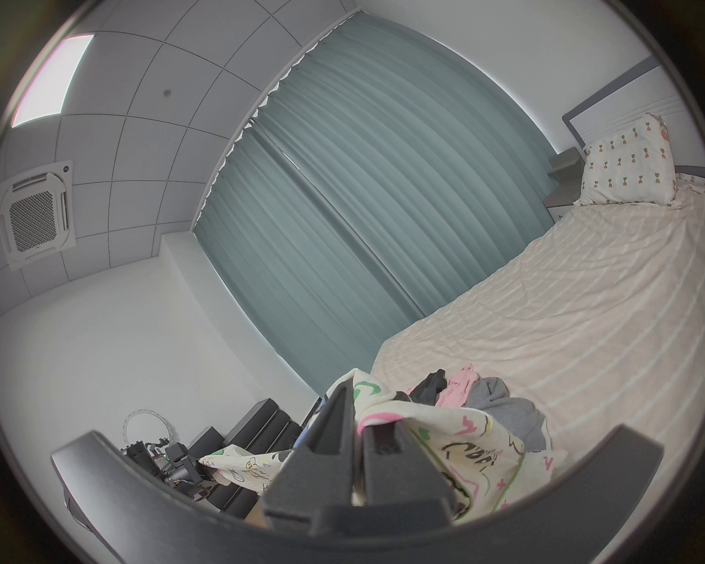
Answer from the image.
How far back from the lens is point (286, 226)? ~1.662 metres
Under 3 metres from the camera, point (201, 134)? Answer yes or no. yes
